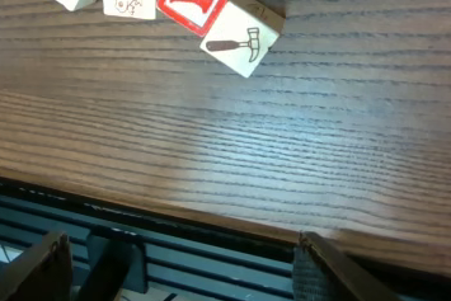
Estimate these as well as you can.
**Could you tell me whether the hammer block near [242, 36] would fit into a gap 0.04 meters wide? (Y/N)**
Y

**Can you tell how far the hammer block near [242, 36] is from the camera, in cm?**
20.4 centimeters

